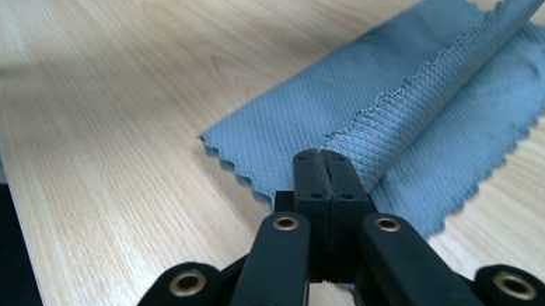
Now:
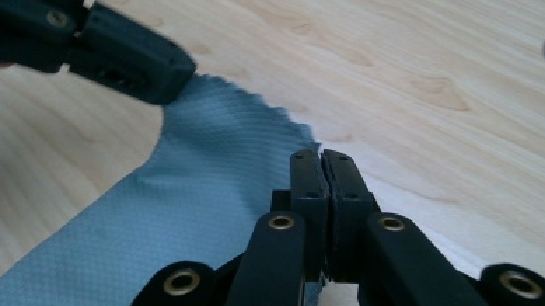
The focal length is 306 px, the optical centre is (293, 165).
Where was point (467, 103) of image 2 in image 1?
out of view
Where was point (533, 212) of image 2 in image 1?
out of view
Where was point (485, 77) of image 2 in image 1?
out of view
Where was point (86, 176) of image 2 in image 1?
[353, 22]
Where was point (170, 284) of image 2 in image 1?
on the gripper
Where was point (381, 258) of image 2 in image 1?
on the gripper
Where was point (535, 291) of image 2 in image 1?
on the gripper
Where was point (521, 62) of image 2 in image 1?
out of view
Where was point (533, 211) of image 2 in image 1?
out of view
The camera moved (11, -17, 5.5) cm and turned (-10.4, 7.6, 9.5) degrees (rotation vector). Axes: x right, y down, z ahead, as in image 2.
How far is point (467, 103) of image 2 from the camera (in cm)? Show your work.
Match in image 1: out of view, so can't triangulate
Depth by eye ≈ 19.0 cm
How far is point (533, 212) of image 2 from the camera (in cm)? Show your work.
Match in image 1: out of view, so can't triangulate
Depth by eye ≈ 15.7 cm
